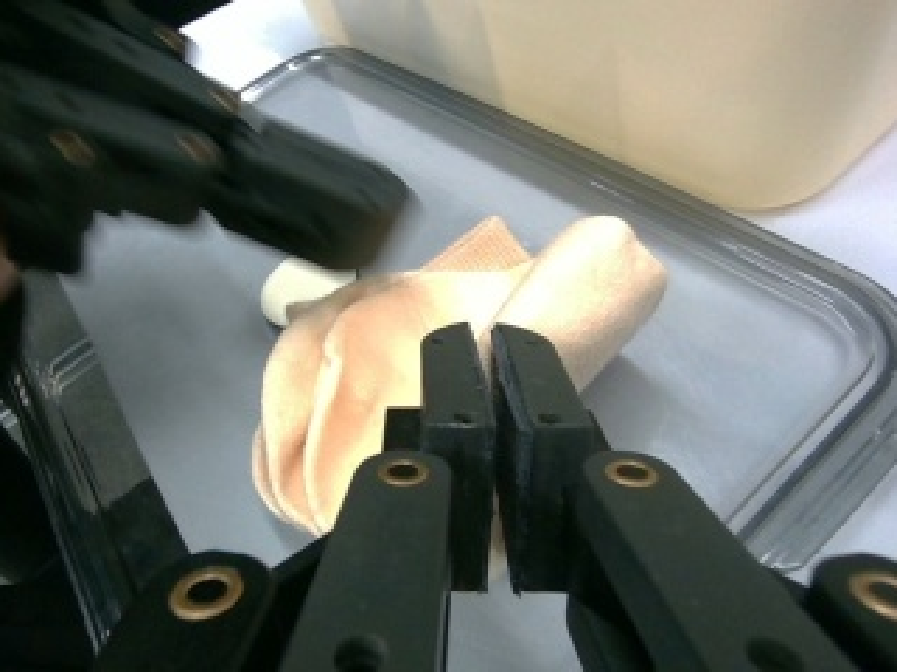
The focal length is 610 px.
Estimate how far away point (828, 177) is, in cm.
17.4
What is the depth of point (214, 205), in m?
0.13
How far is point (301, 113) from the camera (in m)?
0.29
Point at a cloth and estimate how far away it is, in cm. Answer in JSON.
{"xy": [578, 292], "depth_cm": 11.5}
